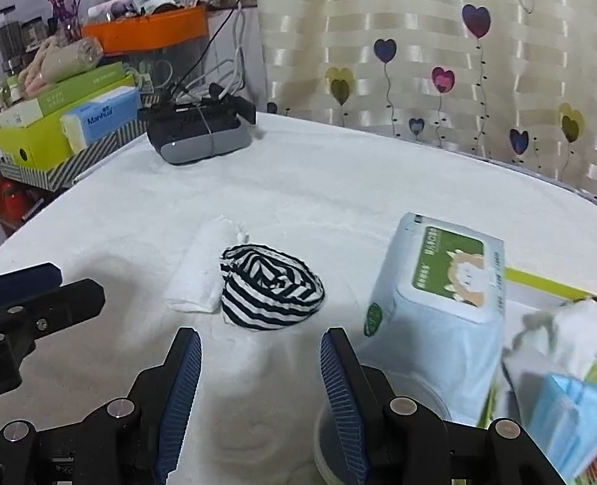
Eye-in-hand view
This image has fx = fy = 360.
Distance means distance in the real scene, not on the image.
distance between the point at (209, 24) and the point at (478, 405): 0.899 m
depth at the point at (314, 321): 0.273 m
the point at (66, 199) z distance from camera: 0.417 m
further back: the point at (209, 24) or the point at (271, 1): the point at (209, 24)
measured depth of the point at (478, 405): 0.175 m
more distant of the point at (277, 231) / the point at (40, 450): the point at (277, 231)
